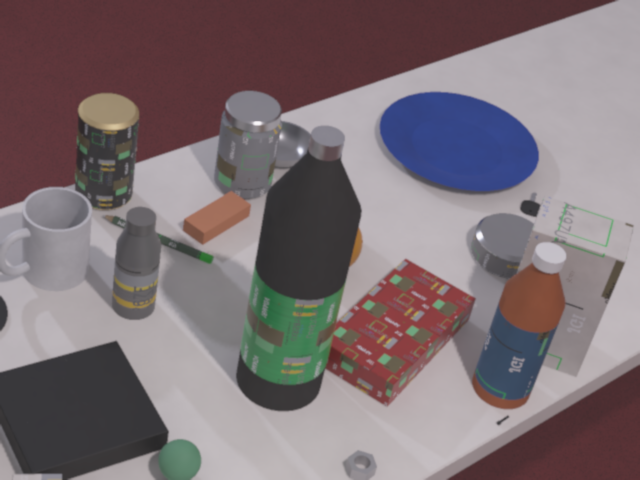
deeper object, the plate at pixel <459, 141> vs the spot at <54, 438> ... The plate at pixel <459, 141>.
depth at the block at pixel <216, 217> ... 1.45 meters.
closest to lens, the spot at <146, 147> or the spot at <254, 257> ... The spot at <254, 257>.
camera range to the bottle at pixel <136, 266> ... 1.28 meters.
less depth (the spot at <490, 294> vs the spot at <255, 283>) ... The spot at <255, 283>.
distance from camera to the spot at <522, 287> ... 1.24 meters.
the spot at <230, 140> camera range ... 1.46 meters.
